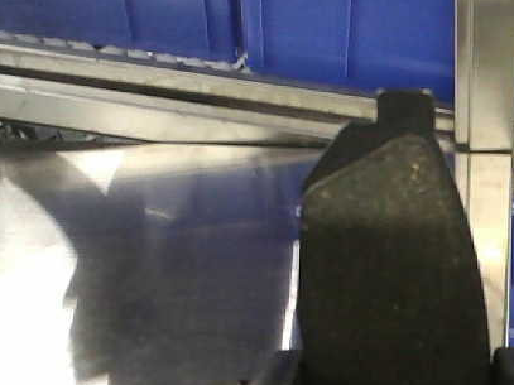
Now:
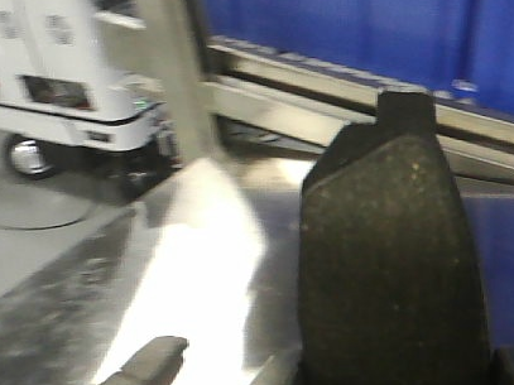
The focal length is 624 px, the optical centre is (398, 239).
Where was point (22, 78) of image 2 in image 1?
out of view
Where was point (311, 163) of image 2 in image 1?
[85, 151]
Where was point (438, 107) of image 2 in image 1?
[211, 79]
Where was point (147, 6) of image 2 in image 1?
out of view
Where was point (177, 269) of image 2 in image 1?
out of view
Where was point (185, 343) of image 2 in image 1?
out of view
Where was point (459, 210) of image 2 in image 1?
moved
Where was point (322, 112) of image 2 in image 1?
[89, 97]
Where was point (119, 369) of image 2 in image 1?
out of view
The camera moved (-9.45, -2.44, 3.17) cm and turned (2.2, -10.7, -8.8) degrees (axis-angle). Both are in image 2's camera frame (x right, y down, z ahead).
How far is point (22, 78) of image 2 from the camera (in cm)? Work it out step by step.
Match in image 1: out of view, so can't triangulate
Depth ≈ 213.6 cm
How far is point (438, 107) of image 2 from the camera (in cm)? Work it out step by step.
Match in image 1: (211, 79)
Lens distortion: small
With the camera's turn undone = (211, 79) rotated by (-2.2, 10.7, 8.8) degrees = (357, 92)
Disparity in x = 357 − 438 = -81 px
Pixels from centre = 357 − 398 = -41 px
Depth = (focal length × move right − pixels from centre × move ahead) ÷ disparity = (624 × (-9.45) − (-41) × 3.17) ÷ (-81) = (-5896.8 − (-129.97)) ÷ (-81) = -5766.83 ÷ (-81) = 71.2 cm
